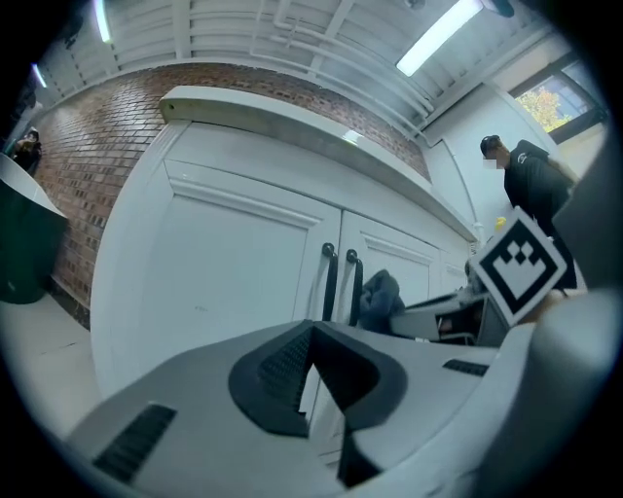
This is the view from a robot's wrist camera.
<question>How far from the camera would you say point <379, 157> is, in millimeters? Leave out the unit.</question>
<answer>239</answer>
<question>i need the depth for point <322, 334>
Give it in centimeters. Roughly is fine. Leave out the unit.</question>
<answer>9</answer>
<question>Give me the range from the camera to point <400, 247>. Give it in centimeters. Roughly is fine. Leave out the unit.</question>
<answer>27</answer>
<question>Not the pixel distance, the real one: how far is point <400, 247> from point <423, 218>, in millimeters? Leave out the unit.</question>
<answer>142</answer>
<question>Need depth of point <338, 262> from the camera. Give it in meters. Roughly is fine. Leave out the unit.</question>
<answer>0.22</answer>
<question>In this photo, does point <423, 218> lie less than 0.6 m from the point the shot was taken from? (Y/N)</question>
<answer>Y</answer>
